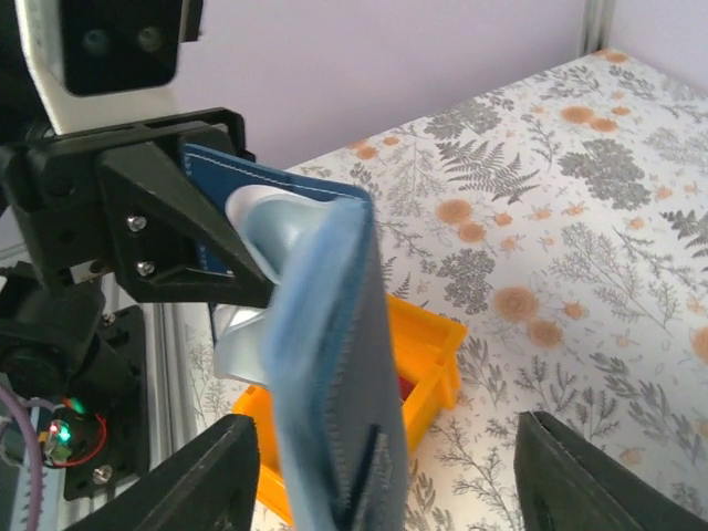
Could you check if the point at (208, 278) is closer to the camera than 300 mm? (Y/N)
Y
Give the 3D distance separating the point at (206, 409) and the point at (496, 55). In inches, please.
About 24.8 in apart.
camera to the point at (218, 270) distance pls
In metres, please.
Roughly 0.196 m from the viewpoint.
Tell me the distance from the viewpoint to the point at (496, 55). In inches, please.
The point at (496, 55) sits about 27.9 in away.
